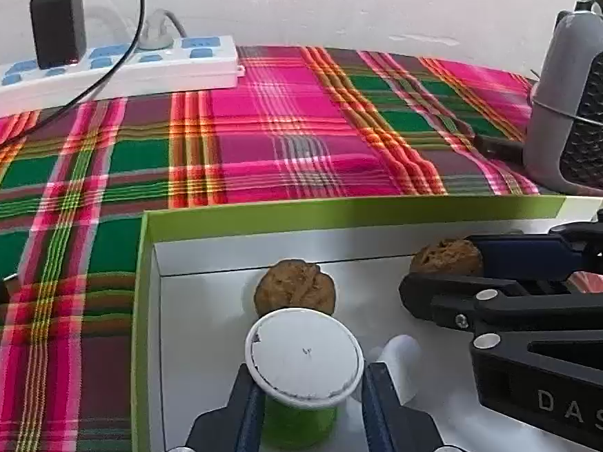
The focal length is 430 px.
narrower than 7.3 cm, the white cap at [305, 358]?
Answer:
yes
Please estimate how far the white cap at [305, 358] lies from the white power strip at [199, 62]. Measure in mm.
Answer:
Straight line: 268 mm.
